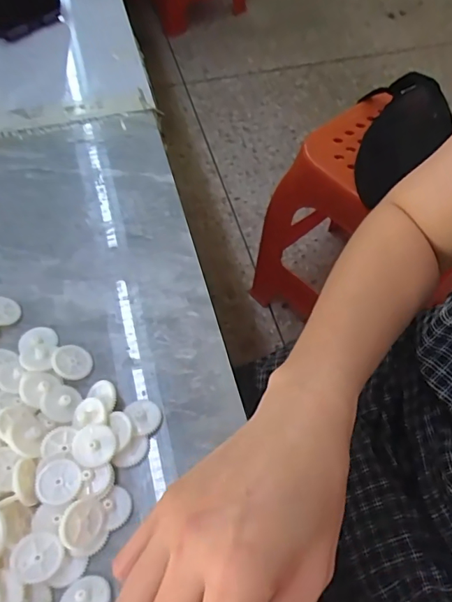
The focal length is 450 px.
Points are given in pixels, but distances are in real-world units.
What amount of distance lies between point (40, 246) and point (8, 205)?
0.156 feet

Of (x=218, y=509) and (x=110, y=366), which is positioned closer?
(x=218, y=509)

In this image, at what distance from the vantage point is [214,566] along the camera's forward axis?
0.529 ft

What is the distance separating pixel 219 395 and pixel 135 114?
265 mm

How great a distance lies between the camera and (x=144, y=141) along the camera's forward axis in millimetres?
385

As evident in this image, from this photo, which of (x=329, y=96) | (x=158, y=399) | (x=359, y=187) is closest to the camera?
(x=158, y=399)

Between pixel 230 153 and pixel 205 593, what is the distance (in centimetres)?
150.3

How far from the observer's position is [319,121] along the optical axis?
65.21 inches

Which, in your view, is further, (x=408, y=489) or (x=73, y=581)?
(x=408, y=489)

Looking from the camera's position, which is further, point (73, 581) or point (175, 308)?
point (175, 308)

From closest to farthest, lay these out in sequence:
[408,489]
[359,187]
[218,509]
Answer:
[218,509], [408,489], [359,187]

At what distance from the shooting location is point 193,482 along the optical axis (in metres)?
0.20

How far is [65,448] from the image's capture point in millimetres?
241

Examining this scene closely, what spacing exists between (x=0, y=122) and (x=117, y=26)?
6.67 inches

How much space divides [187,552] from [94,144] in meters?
0.32

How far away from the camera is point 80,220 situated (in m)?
0.34

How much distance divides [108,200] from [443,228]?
24.4 centimetres

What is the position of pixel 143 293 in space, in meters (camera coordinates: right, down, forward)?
(-0.052, -0.004, 0.307)

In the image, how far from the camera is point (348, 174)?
750mm

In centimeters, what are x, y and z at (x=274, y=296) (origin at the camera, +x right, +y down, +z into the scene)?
(13.5, -1.0, 117.4)

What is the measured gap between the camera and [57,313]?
30.2 cm

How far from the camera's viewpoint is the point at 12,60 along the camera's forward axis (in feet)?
1.47

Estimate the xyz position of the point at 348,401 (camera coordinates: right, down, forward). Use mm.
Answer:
(62, 50, 218)
